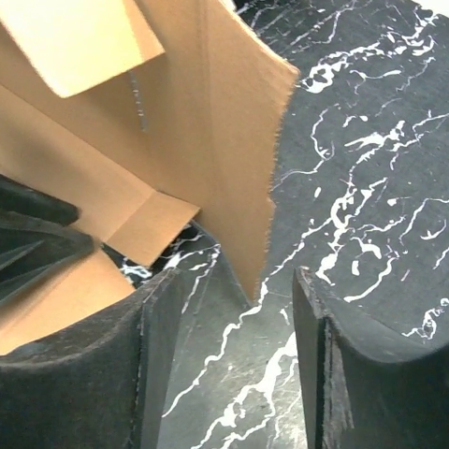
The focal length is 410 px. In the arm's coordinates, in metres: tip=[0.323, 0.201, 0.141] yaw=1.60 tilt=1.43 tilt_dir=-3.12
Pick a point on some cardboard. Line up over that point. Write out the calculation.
Cardboard: at (20, 70)
Going straight down, the gripper lands at: (238, 362)
Gap right in the picture ~ -0.176 m
Gap up in the picture ~ 0.217 m
Picture right, in the arm's axes = (cos(yaw), sin(yaw)) = (cos(1.60), sin(1.60)) = (-0.029, 1.000)
Picture up, in the arm's axes = (-sin(yaw), cos(yaw)) = (-1.000, -0.029)
Move = gap right * picture right + gap up * picture up = -0.176 * (-0.029, 1.000) + 0.217 * (-1.000, -0.029) = (-0.212, -0.182) m
New position = tip + move = (0.323, 0.201) + (-0.212, -0.182) = (0.111, 0.019) m
Distance to move = sqrt((-0.212)**2 + (-0.182)**2) = 0.279 m
Lined up to begin with (within 0.02 m)? 0.279 >= 0.02, so no
